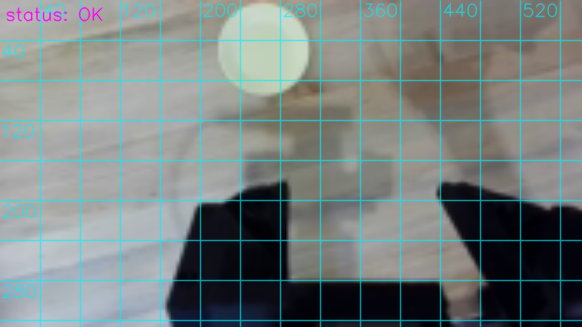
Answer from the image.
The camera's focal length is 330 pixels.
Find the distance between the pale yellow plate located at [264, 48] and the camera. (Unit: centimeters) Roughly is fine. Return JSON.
{"result_cm": 42}
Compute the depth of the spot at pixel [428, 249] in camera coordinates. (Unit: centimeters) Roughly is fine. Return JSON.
{"result_cm": 46}
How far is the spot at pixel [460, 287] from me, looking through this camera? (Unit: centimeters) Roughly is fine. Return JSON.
{"result_cm": 47}
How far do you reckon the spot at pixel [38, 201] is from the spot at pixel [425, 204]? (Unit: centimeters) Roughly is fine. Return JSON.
{"result_cm": 51}
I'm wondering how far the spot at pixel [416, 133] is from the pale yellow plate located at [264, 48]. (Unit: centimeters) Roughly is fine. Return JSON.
{"result_cm": 23}
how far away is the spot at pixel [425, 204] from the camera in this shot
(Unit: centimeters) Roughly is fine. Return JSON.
{"result_cm": 45}
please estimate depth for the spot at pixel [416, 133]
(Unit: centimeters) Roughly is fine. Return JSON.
{"result_cm": 44}
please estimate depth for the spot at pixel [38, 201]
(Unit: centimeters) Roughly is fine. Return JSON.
{"result_cm": 43}
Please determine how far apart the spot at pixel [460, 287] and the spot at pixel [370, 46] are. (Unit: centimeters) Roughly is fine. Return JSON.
{"result_cm": 35}
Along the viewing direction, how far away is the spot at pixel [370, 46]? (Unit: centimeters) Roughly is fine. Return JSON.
{"result_cm": 43}
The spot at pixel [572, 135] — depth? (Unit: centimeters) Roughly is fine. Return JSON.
{"result_cm": 45}
